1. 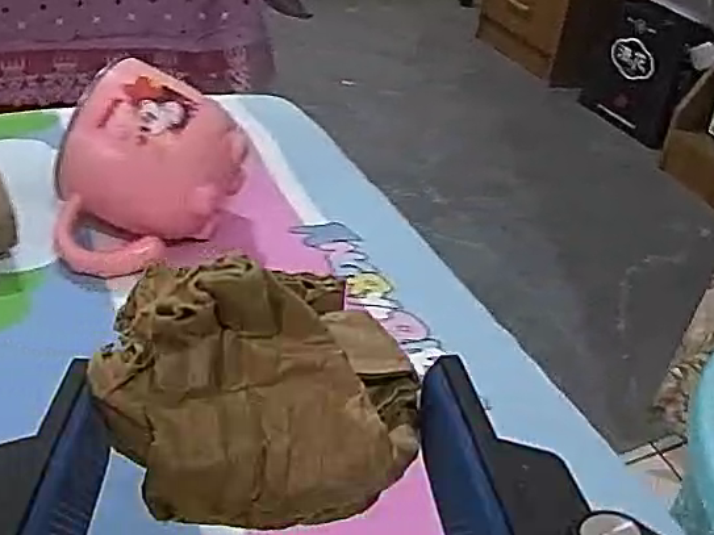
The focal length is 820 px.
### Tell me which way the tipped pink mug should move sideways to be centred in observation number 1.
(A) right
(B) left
(A) right

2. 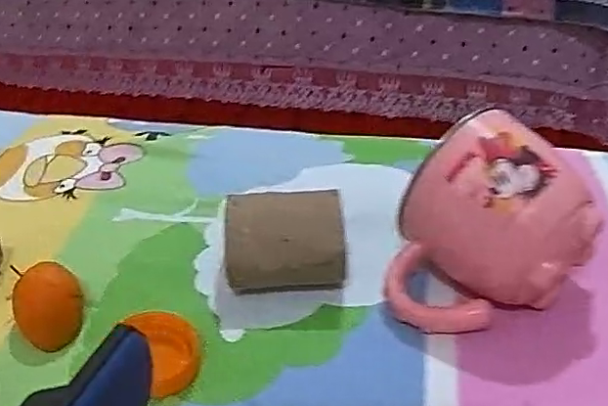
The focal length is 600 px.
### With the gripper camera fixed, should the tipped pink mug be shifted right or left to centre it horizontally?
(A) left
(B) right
(A) left

